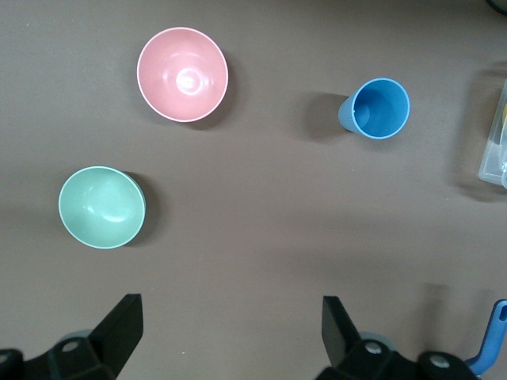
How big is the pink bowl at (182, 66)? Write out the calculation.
Actual span ~ 13.6 cm
Edge pixels: (182, 27), (182, 121)
Span in the image = 121 - 27 = 94 px
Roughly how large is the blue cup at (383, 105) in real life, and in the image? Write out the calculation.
Actual span ~ 8.7 cm
Edge pixels: (354, 131), (403, 88)
Span in the image = sqrt((403 - 354)**2 + (131 - 88)**2) = 65 px
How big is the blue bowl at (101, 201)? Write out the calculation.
Actual span ~ 13.4 cm
Edge pixels: (102, 166), (102, 248)
Span in the image = 248 - 166 = 82 px
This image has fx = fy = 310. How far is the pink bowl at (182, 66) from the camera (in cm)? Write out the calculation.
Distance = focal length * actual span / span in the image = 310 * 13.6 / 94 = 44.9 cm
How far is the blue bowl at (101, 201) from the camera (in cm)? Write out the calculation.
Distance = focal length * actual span / span in the image = 310 * 13.4 / 82 = 50.7 cm
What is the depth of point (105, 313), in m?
0.574
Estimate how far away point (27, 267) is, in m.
0.553
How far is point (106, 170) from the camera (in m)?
0.493
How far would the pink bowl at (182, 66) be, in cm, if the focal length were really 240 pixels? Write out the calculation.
Distance = focal length * actual span / span in the image = 240 * 13.6 / 94 = 34.7 cm
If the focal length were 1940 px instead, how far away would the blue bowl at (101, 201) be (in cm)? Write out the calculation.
Distance = focal length * actual span / span in the image = 1940 * 13.4 / 82 = 317.0 cm
